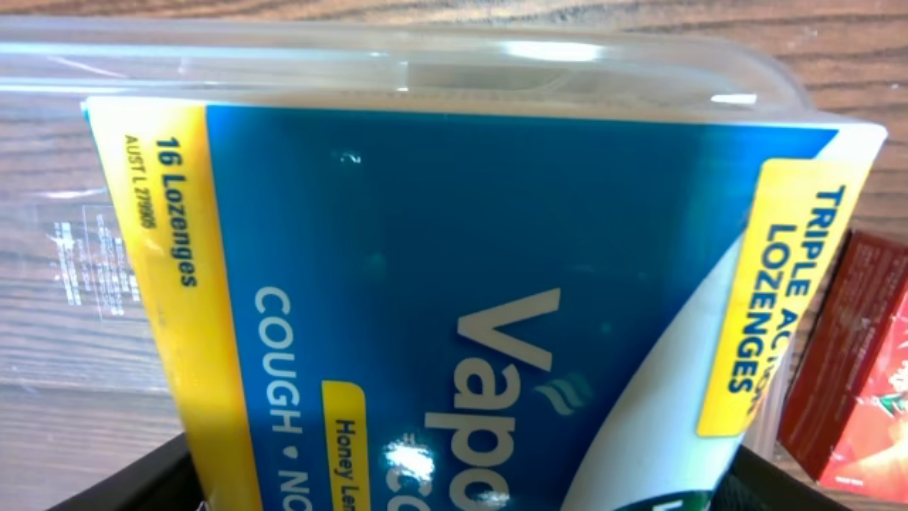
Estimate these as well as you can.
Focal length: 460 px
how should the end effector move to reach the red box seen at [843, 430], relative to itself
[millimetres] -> 132 millimetres right, 47 millimetres down, 44 millimetres forward
